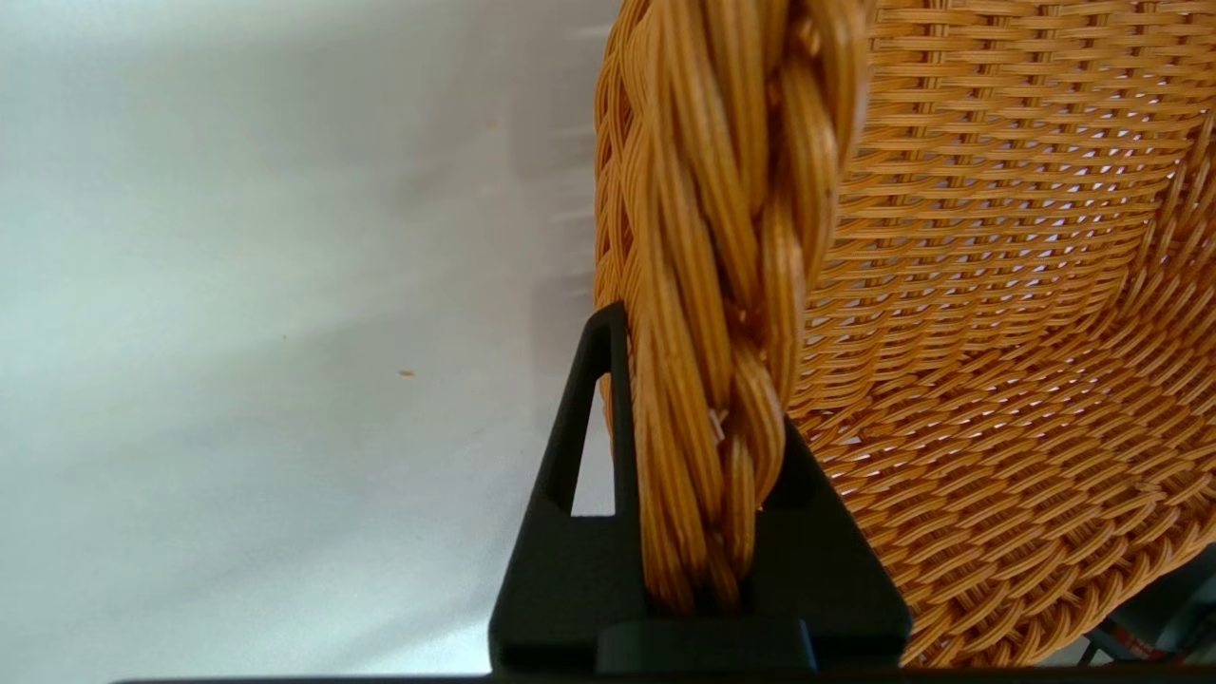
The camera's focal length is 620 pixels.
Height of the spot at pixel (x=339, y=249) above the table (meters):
0.000
